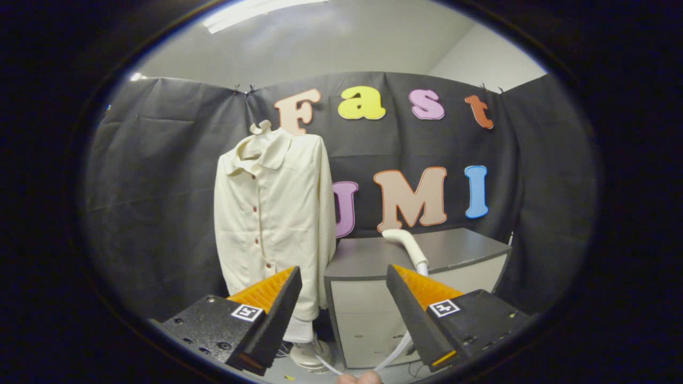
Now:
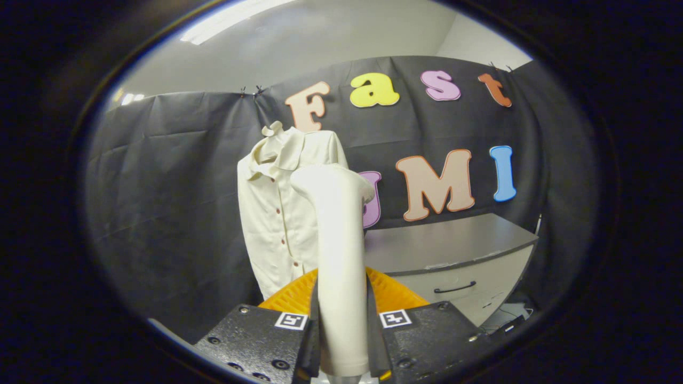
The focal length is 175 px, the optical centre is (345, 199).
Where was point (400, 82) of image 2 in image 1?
[389, 98]
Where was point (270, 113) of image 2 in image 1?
[258, 114]
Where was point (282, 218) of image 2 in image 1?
[258, 217]
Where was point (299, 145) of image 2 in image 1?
[285, 146]
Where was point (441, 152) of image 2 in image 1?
[418, 169]
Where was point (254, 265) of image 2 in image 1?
[224, 264]
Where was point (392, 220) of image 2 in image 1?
[366, 231]
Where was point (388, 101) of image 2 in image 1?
[374, 115]
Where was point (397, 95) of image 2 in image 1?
[383, 110]
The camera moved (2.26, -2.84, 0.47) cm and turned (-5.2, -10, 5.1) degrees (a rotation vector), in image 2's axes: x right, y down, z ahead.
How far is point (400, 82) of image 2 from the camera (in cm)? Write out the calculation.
In image 1: (389, 98)
Lens distortion: too large to triangulate
Estimated depth ≈ 64.1 cm
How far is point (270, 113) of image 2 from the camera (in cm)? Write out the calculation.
In image 1: (258, 114)
Lens distortion: too large to triangulate
Estimated depth ≈ 82.3 cm
